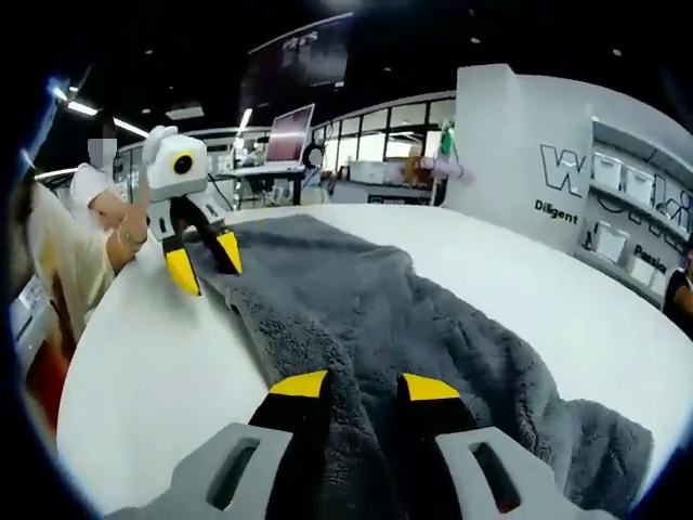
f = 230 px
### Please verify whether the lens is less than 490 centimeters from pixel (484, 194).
yes

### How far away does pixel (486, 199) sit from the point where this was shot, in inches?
About 89.4 inches from the camera.

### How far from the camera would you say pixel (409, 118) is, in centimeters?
It's roughly 355.3 centimeters from the lens.

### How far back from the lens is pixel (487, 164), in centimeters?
Pixel (487, 164) sits about 213.2 centimeters away.

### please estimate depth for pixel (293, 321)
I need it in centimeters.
Pixel (293, 321) sits about 16.2 centimeters away.

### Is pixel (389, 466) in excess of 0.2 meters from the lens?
no

